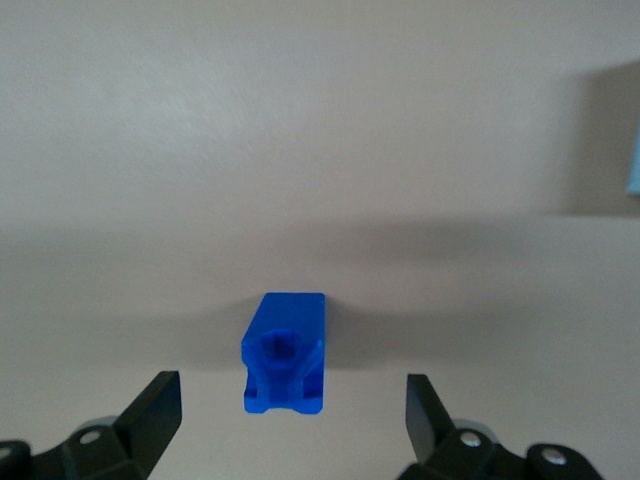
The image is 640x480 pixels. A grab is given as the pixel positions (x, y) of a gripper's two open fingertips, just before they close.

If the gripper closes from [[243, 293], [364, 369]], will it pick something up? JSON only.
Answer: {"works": false, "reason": "slips"}

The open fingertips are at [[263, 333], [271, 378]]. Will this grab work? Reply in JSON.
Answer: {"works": false, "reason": "too_narrow"}

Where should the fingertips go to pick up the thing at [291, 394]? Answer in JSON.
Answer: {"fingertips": [[231, 357], [341, 356]]}

